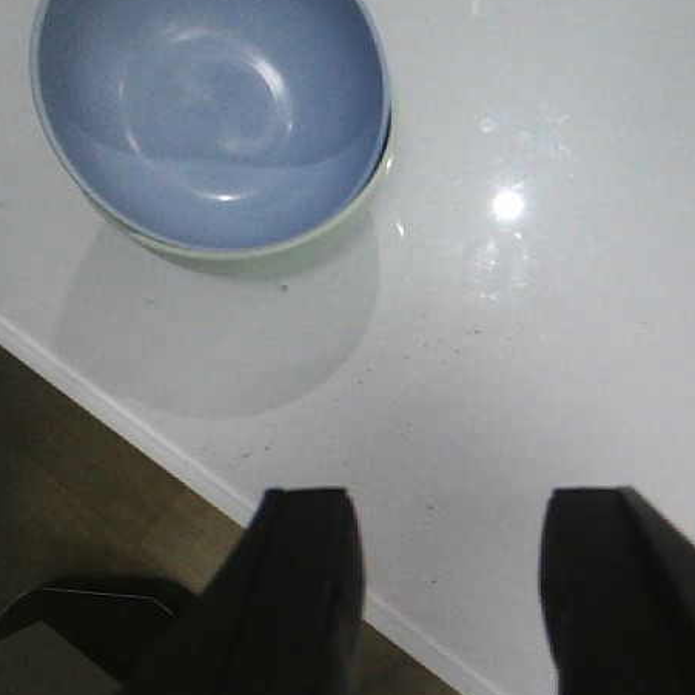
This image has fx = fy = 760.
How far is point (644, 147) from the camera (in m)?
0.385
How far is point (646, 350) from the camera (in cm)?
34.3
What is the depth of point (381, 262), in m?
0.356
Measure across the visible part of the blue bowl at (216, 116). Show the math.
Actual size ≈ 13.0 cm
Edge pixels: (42, 123), (387, 123)
Size in pixels = 387 - 42 = 345 px
